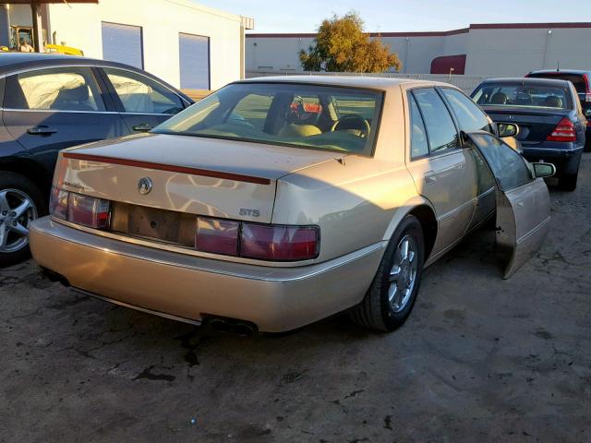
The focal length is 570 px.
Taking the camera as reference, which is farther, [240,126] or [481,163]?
[481,163]

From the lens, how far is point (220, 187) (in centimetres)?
264

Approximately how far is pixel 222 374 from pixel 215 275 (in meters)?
0.72

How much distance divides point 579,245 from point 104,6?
1933 cm

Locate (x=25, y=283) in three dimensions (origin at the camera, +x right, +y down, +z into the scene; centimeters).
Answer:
(-197, 45, 413)

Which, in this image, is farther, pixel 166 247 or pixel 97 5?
pixel 97 5

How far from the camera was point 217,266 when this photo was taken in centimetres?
263

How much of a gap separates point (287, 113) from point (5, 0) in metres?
16.3

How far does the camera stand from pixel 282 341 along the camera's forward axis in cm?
341

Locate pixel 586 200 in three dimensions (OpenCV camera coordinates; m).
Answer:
(3.95, -0.28, 7.69)

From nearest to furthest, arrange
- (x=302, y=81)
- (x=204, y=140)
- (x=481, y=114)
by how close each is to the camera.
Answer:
(x=204, y=140), (x=302, y=81), (x=481, y=114)

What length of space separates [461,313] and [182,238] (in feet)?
6.95

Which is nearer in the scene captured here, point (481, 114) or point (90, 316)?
point (90, 316)

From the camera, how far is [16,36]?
17.3m

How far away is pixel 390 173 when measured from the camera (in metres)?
3.28

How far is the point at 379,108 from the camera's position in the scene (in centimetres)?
353

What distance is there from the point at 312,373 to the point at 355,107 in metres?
1.71

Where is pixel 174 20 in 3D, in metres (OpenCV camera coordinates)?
(-5.16, -8.53, 24.08)

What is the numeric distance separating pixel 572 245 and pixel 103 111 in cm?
460

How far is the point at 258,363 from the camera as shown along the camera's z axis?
316 centimetres

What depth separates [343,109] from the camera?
378 cm

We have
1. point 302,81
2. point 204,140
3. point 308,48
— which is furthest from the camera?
point 308,48

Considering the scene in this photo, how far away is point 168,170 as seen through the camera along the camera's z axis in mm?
2752
